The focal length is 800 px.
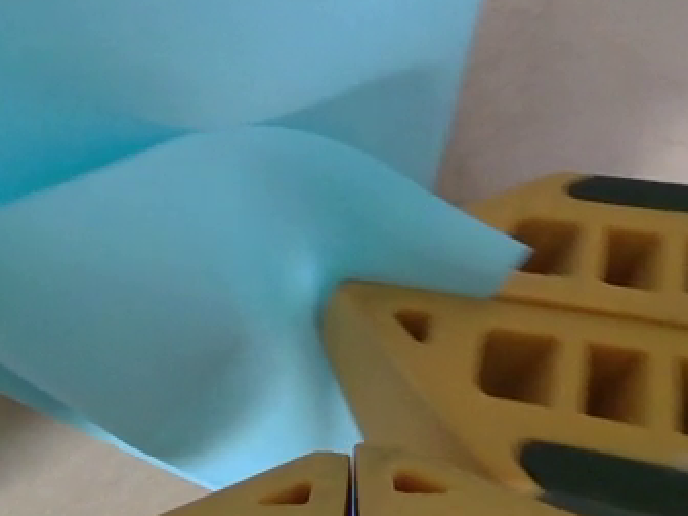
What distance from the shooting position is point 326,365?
0.12m

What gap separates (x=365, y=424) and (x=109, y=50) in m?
0.06

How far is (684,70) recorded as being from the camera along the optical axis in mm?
188

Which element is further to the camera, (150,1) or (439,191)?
(439,191)

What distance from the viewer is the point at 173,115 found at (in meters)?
0.09

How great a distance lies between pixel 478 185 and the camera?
0.14 meters

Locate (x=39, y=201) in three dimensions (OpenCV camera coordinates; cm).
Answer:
(-3.0, -0.6, 7.8)

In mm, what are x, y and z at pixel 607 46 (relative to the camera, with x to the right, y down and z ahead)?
(52, -42, 154)

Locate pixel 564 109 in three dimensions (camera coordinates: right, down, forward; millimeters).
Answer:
(43, -29, 153)

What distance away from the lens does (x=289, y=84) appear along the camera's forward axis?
3.89 inches

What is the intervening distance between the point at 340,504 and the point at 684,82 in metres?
0.15

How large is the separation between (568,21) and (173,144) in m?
0.08

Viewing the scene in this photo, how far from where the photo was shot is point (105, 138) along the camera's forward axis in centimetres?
8.3

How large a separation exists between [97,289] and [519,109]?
0.278 feet

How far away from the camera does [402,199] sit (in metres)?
0.10

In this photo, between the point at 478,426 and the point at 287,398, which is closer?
the point at 478,426

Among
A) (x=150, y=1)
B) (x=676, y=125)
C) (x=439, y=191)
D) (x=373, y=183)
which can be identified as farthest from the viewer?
(x=676, y=125)

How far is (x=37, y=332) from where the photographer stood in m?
0.08

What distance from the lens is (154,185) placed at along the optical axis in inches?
3.41

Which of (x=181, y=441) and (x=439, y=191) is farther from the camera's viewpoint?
(x=439, y=191)

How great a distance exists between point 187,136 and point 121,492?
52mm

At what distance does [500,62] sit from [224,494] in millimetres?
83

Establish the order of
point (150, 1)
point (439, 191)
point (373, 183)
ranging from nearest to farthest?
point (150, 1), point (373, 183), point (439, 191)
